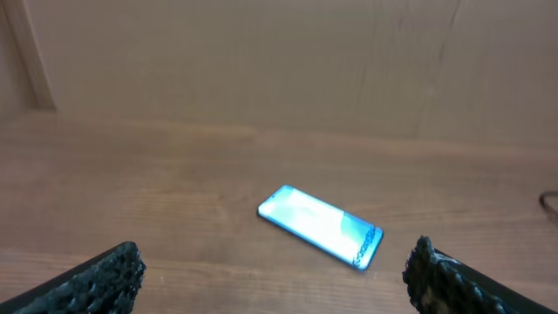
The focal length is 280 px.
Q1. What is the maximum extent of the phone at column 347, row 236? Roughly is fine. Don't use digits.
A1. sixteen centimetres

